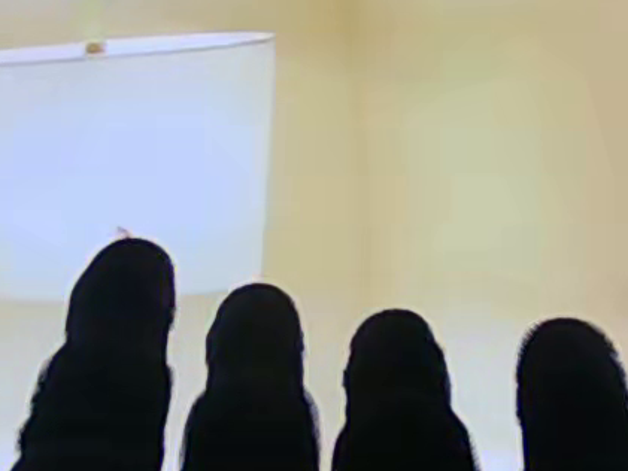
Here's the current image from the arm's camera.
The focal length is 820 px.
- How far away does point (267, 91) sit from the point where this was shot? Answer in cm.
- ~54.5 cm.
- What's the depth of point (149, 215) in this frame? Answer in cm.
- ~56.0 cm.
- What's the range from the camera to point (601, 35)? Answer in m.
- ~0.498 m.
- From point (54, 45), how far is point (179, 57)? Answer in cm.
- ~8.9 cm.
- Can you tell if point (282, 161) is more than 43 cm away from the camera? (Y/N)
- Y.
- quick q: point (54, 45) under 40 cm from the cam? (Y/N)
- N.
